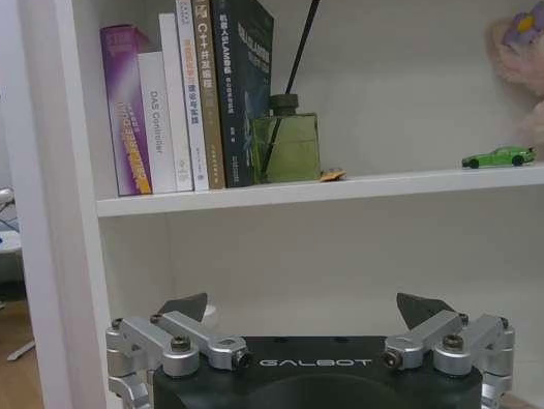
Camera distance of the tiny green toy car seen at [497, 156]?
491 mm
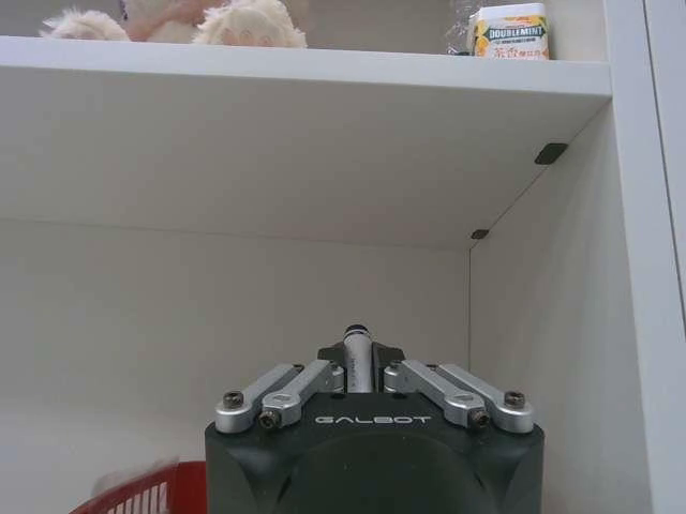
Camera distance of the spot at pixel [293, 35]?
247 mm
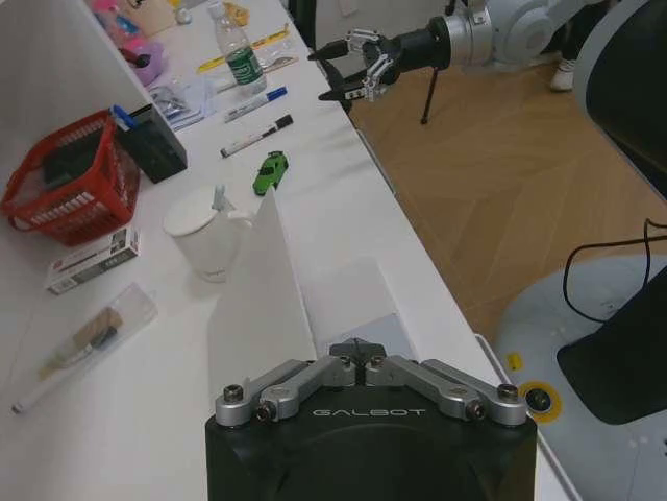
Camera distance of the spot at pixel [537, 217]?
1393 mm
